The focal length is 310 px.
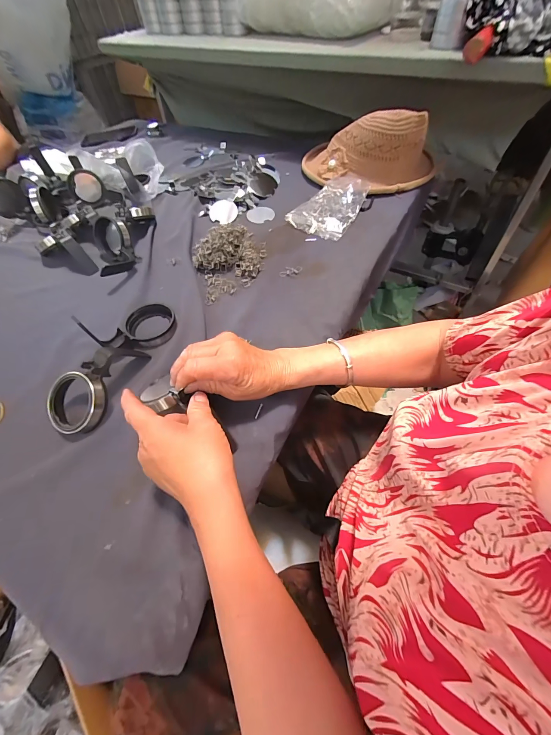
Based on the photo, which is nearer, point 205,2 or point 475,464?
point 475,464

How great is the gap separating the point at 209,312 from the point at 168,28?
2.784 feet

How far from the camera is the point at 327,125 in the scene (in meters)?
0.834

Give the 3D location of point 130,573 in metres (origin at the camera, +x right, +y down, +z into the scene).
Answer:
(-0.132, 0.187, 0.278)

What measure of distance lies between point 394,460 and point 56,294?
55.1cm

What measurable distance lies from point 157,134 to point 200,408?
3.100 feet

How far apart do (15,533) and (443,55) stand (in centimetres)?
88.8

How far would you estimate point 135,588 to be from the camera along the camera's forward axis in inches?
10.66

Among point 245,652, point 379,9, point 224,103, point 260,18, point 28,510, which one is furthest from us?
point 224,103

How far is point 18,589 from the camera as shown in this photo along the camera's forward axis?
275 mm

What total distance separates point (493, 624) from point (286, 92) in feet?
3.250

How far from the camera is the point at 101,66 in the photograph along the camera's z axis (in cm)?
178.6

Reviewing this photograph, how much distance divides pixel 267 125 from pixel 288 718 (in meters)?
1.179

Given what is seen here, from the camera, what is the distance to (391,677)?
0.191 meters

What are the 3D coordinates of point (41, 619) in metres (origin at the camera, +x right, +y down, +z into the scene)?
(-0.199, 0.215, 0.262)

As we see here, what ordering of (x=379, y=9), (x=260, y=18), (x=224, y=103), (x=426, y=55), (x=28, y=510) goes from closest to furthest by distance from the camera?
1. (x=28, y=510)
2. (x=426, y=55)
3. (x=379, y=9)
4. (x=260, y=18)
5. (x=224, y=103)

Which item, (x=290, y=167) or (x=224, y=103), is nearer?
(x=290, y=167)

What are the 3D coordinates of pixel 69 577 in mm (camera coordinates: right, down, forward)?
(-188, 191, 280)

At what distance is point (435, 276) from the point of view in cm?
96.4

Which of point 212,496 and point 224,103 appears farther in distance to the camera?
point 224,103

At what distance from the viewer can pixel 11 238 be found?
610 millimetres

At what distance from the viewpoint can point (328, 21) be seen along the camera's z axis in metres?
0.597

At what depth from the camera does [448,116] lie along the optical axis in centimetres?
61.4
